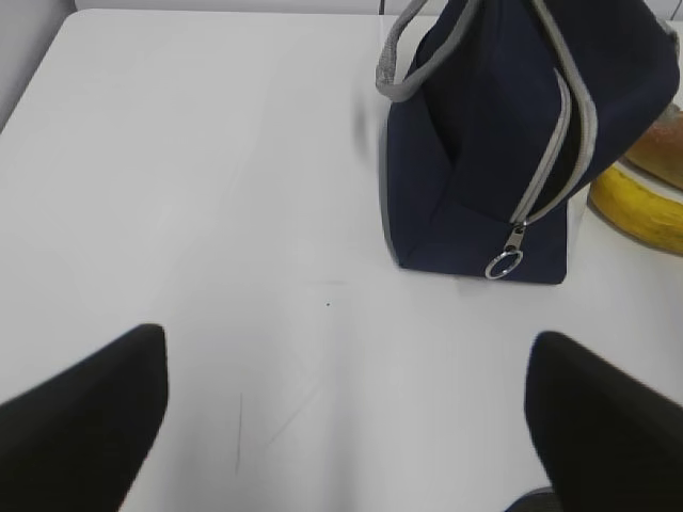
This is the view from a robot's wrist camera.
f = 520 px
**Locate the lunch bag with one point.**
(502,139)

